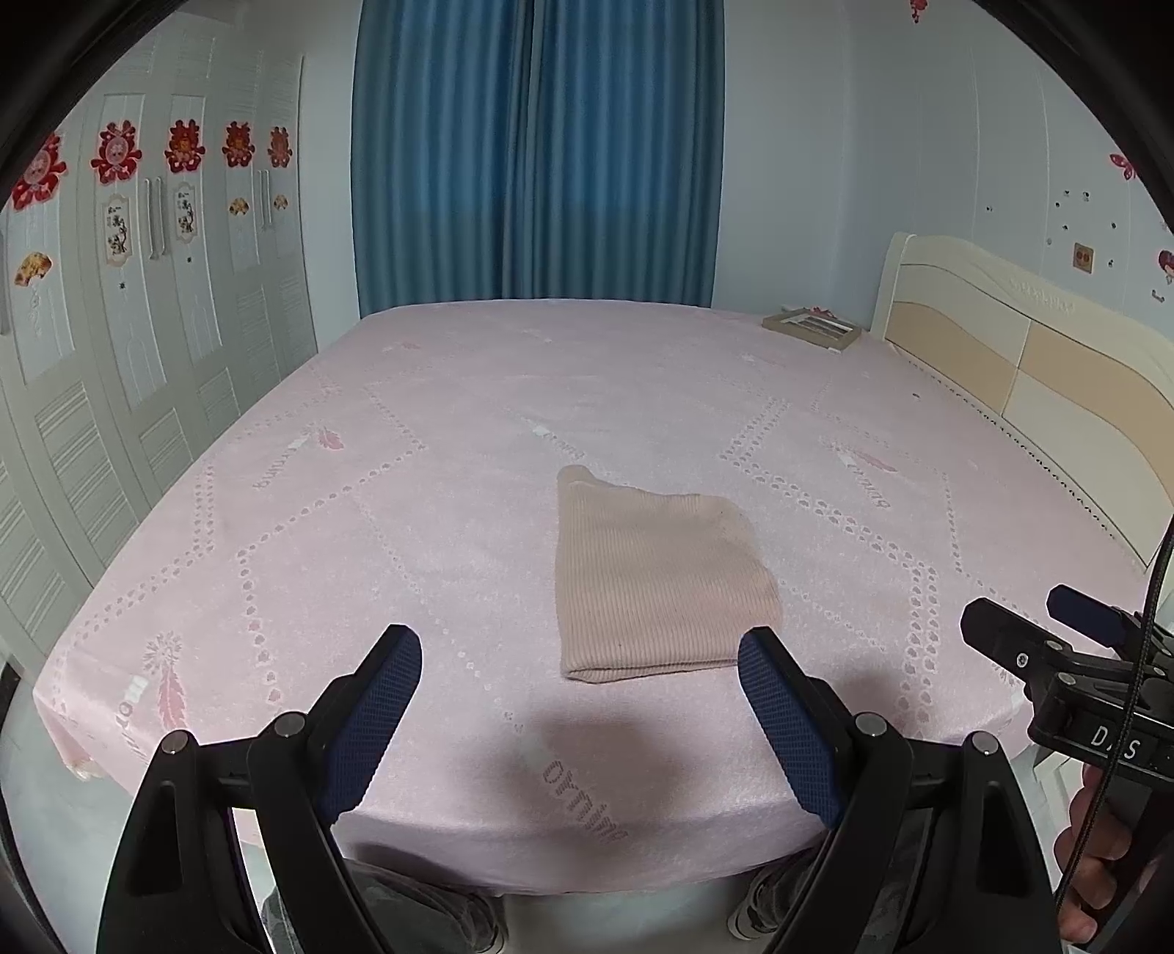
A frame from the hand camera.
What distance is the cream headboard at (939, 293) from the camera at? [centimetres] I'd say 118.3 centimetres.
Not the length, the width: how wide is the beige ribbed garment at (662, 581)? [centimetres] About 20.6 centimetres, judging by the image.
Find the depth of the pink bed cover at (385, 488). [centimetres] Close to 60.7 centimetres.
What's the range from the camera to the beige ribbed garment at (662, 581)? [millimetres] It's 428 millimetres away.
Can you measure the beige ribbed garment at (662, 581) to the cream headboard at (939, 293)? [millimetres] Roughly 1766 millimetres.
